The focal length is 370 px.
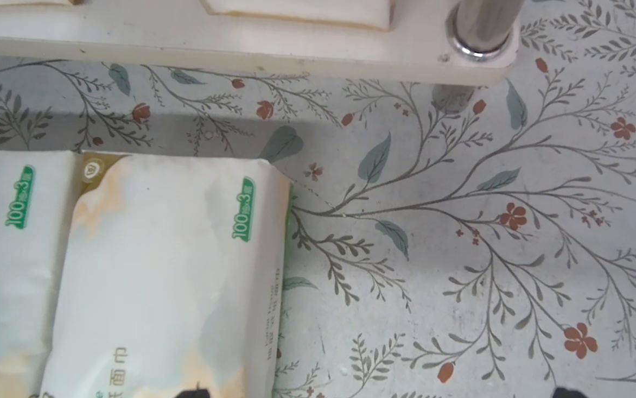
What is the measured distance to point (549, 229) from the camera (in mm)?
202

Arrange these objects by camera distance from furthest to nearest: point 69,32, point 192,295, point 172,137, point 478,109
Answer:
1. point 172,137
2. point 478,109
3. point 69,32
4. point 192,295

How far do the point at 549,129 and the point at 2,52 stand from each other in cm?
30.3

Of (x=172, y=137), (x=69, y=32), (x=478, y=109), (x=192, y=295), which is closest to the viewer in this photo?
(x=192, y=295)

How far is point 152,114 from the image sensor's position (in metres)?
0.255

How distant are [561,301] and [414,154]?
0.120m

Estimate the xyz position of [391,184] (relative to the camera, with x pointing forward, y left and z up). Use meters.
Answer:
(0.222, -0.047, 0.009)

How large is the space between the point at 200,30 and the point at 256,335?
135 millimetres

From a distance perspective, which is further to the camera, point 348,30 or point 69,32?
point 69,32

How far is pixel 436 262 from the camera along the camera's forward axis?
0.210 meters

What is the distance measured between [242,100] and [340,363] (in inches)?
6.44

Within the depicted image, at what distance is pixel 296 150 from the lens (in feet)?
0.776

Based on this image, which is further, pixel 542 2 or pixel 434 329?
pixel 542 2

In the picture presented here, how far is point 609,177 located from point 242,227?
0.716 feet

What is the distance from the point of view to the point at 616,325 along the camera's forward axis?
18.6 centimetres

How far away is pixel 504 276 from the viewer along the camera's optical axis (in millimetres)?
202

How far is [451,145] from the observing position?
22.1 centimetres

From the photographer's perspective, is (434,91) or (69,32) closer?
(69,32)

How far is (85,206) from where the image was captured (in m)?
0.185

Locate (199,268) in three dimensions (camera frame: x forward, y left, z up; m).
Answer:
(0.170, 0.050, -0.028)

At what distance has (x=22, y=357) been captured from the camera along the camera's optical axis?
0.587ft

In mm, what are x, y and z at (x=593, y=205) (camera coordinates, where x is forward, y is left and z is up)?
(200, -171, -4)

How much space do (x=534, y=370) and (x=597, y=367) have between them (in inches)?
1.45
